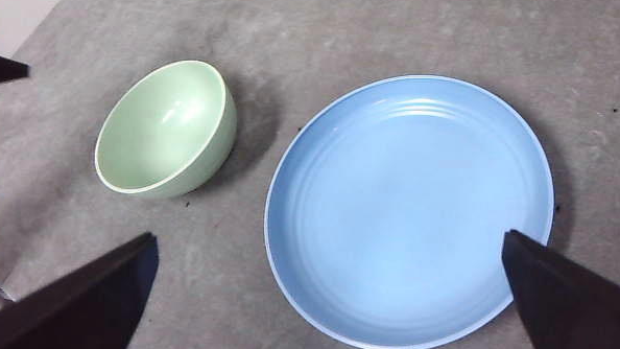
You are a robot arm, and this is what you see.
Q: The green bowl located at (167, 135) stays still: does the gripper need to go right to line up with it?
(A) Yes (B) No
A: (B)
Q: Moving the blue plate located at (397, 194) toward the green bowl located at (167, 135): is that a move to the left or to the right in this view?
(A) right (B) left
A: (B)
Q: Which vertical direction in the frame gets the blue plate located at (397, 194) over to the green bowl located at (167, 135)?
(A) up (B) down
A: (A)
